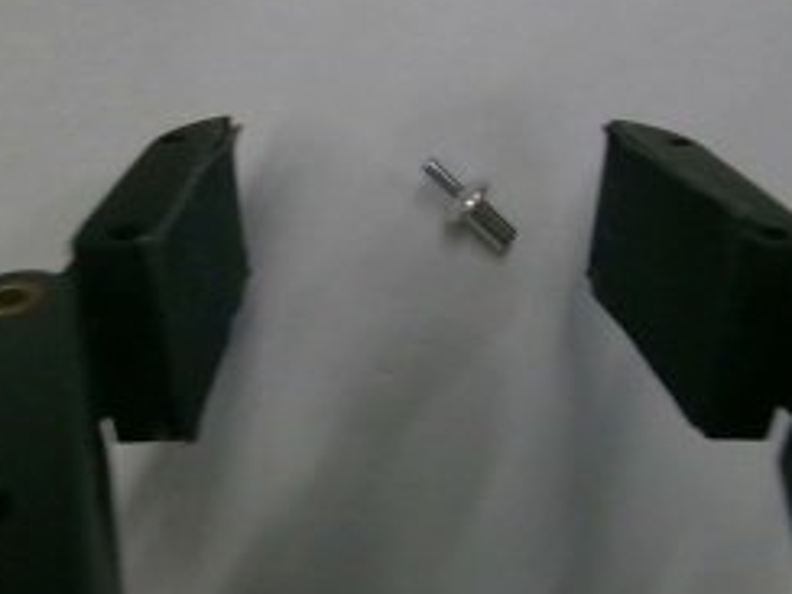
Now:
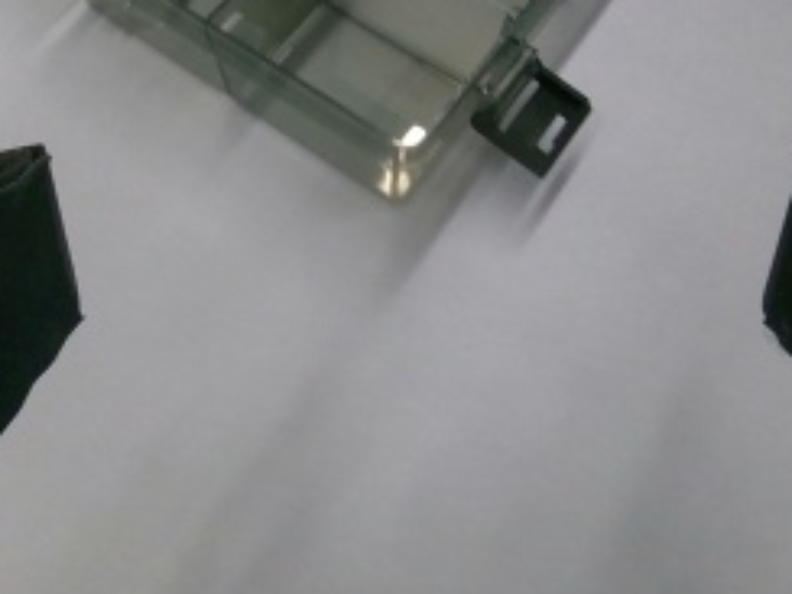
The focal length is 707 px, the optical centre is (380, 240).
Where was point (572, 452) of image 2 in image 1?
[131, 113]
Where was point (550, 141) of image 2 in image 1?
out of view
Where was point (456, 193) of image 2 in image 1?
out of view
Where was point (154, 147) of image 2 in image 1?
out of view
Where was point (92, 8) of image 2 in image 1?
out of view
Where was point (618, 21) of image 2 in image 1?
out of view
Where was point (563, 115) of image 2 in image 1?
out of view
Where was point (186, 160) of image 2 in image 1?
out of view
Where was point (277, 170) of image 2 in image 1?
out of view
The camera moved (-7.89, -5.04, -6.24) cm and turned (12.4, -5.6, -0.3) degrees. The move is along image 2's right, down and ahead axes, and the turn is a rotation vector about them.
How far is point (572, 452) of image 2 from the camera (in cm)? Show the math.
Match in image 1: (131, 113)
Lens distortion: small
Without the rotation = (131, 113) rotated by (-12.4, 5.6, 0.3) degrees = (210, 268)
Disparity in x = 210 - 572 = -362 px
Pixels from centre = 210 - 380 = -170 px
Depth = (focal length * move right - pixels from centre * move ahead) / disparity = (707 * (-7.89) - (-170) * (-6.24)) / (-362) = (-5578.23 - 1060.8) / (-362) = -6639.03 / (-362) = 18.3 cm
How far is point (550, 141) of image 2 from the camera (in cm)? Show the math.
Match in image 1: out of view, so can't triangulate
Estimated depth ~ 19.1 cm
